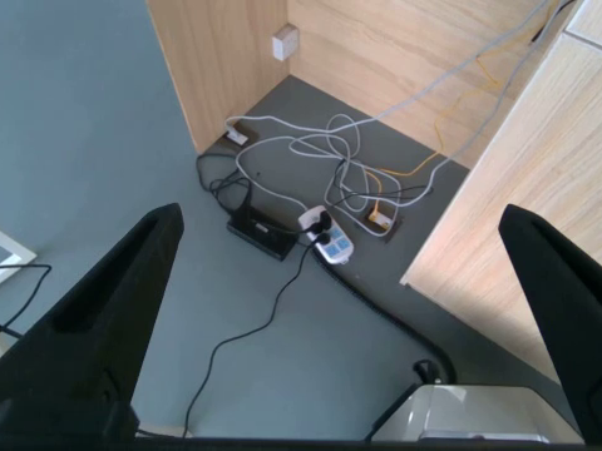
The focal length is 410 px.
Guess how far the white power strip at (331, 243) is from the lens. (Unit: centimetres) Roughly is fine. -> 111 centimetres
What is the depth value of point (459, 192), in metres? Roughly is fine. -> 0.70 metres
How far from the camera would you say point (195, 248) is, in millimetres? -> 1124 millimetres
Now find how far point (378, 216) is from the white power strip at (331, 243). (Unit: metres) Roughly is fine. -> 0.16 metres
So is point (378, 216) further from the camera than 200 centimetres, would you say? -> No
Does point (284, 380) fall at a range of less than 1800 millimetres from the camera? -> Yes
